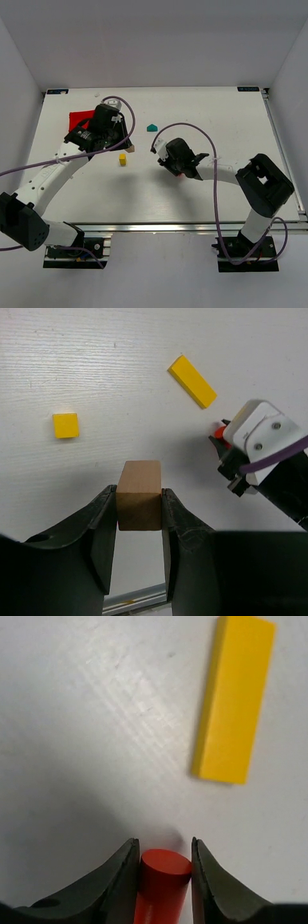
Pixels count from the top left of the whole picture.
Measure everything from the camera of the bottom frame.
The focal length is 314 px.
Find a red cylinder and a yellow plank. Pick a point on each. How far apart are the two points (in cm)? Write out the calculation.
Red cylinder: pixel (159, 903), depth ~ 13.3 cm
Yellow plank: pixel (235, 696), depth ~ 14.3 cm
Gap across the image ~ 9.8 cm
Depth gap = 14.3 - 13.3 = 1.0 cm
Total distance = sqrt(gap across the image**2 + depth gap**2) = sqrt(9.8**2 + 1.0**2) = 9.9 cm
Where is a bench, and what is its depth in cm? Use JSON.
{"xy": [27, 735], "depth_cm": 13.4}
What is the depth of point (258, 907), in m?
0.072
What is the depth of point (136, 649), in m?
0.139
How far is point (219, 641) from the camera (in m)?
0.141
